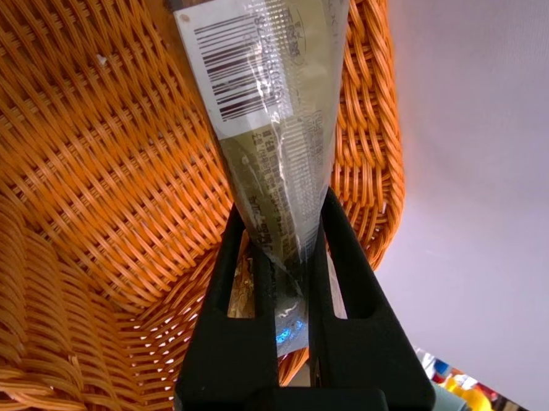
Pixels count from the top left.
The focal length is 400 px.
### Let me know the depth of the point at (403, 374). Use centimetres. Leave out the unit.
7.0

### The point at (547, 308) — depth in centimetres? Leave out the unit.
25.6

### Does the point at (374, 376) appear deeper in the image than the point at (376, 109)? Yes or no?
No.

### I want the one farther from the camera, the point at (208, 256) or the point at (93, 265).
point at (208, 256)

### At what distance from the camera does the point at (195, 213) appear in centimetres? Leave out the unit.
22.1

